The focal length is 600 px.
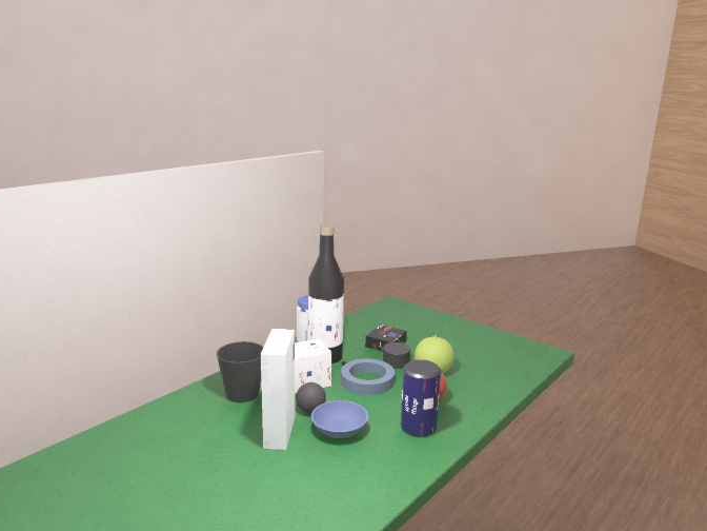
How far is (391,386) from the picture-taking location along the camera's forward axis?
1218mm

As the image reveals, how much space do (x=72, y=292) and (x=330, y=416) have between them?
614mm

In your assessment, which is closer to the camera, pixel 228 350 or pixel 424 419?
pixel 424 419

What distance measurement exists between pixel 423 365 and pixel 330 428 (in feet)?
0.658

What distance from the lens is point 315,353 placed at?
1.189 m

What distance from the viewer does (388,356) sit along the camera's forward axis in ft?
4.250

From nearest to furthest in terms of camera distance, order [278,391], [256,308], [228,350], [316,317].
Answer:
[278,391]
[228,350]
[316,317]
[256,308]

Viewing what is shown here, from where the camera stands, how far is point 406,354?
129.4cm

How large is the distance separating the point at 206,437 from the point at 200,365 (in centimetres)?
55.8

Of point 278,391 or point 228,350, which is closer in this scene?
point 278,391

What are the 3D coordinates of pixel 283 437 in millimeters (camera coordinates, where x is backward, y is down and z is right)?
(-1010, 288, -117)

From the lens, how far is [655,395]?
2.444m

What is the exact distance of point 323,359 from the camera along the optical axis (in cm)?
119.5

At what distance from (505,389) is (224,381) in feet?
1.844

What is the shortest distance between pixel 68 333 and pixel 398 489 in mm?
788

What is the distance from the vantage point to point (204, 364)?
1.595 metres

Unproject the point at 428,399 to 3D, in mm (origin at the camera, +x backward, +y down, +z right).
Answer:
(-1032, 232, 130)

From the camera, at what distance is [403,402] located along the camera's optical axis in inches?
41.65

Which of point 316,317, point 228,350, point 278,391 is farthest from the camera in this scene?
point 316,317

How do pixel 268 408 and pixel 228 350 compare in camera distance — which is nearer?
pixel 268 408

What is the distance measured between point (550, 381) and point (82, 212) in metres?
1.051

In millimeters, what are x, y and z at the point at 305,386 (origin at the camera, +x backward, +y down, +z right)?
(-1112, 223, -88)

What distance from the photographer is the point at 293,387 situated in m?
1.066
